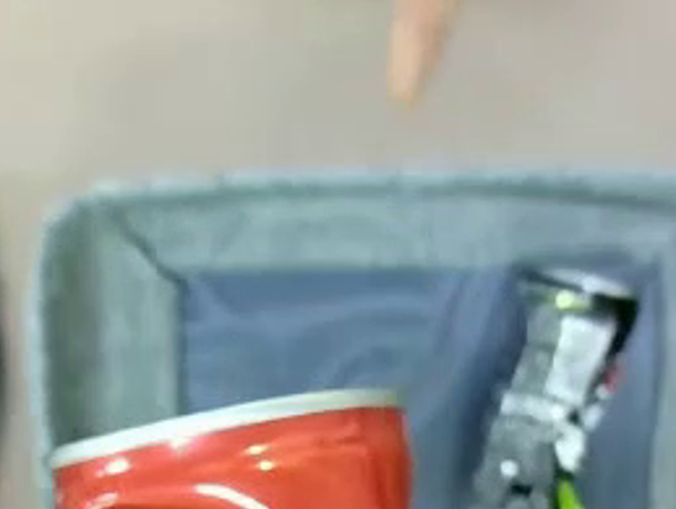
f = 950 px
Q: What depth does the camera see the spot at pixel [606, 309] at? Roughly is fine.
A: 36 centimetres
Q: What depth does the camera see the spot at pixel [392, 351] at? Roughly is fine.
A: 42 centimetres
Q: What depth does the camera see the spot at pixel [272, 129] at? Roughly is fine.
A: 43 centimetres
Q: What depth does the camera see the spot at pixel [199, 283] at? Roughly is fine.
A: 43 centimetres
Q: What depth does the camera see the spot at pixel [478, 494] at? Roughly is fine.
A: 37 centimetres
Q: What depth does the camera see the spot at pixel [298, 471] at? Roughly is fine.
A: 12 centimetres
